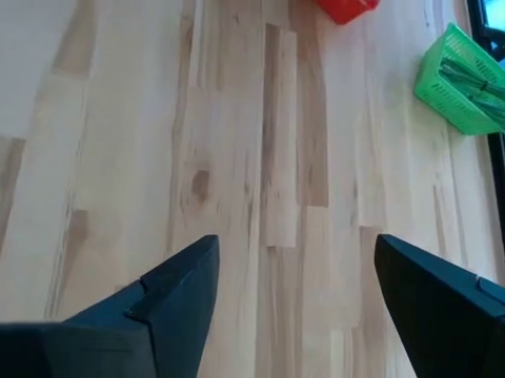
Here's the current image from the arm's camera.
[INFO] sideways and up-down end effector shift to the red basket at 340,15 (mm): 84 to the right, 117 up
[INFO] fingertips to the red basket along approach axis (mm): 426
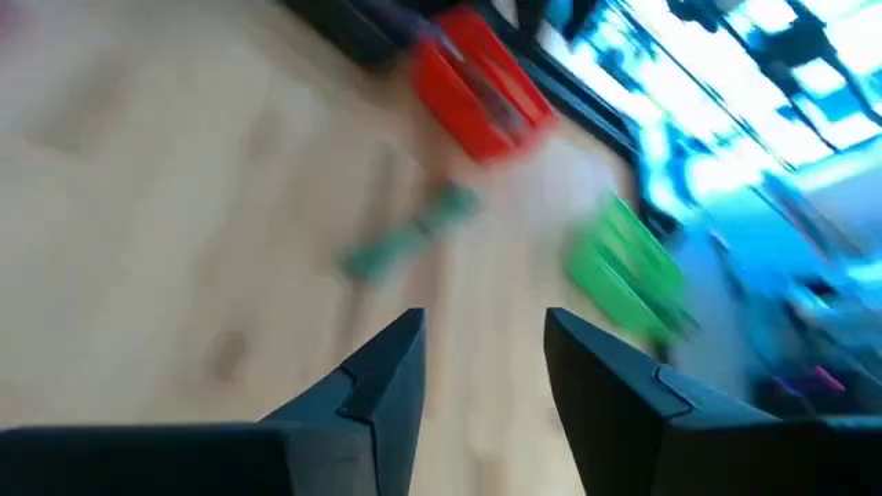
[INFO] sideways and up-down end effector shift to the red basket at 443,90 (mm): 18 to the left, 47 up
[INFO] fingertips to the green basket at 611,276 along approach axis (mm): 349
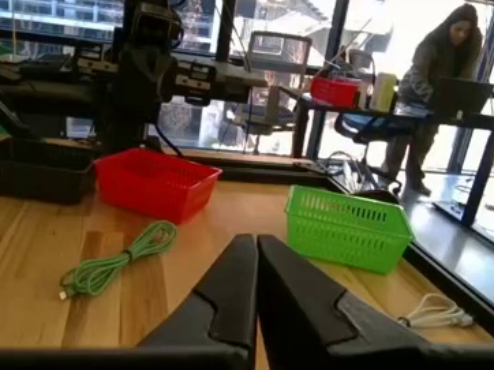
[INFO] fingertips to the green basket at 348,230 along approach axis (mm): 370
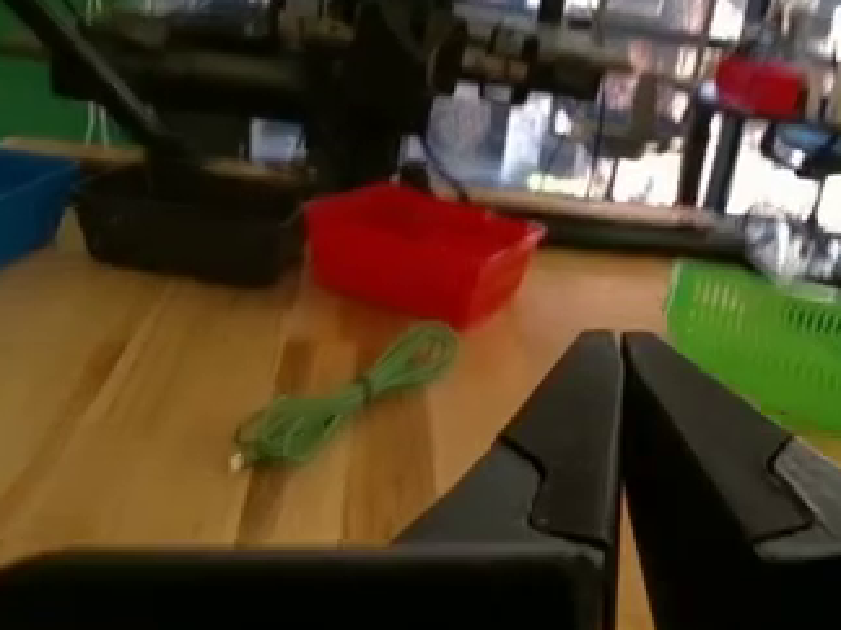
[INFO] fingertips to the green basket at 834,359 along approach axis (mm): 359
